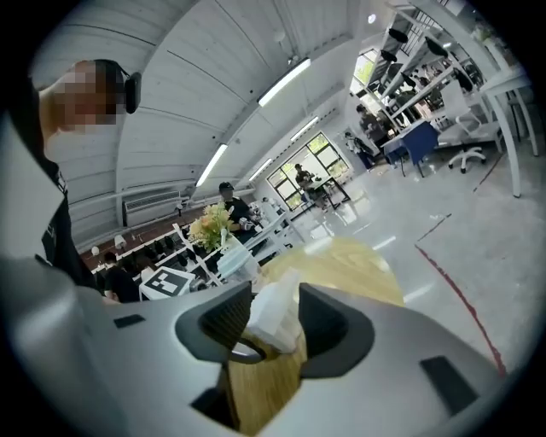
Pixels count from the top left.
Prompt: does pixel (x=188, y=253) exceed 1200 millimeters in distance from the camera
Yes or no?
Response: Yes.

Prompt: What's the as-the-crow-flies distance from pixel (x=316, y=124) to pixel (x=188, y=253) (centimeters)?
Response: 617.5 centimeters.

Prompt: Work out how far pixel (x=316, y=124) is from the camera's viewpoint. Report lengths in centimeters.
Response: 443.1 centimeters.

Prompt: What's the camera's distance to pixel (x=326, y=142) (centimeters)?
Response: 460.0 centimeters.

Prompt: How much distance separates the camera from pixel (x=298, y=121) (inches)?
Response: 136.4 inches.

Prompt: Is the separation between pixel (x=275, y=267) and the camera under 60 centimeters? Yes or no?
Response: Yes.

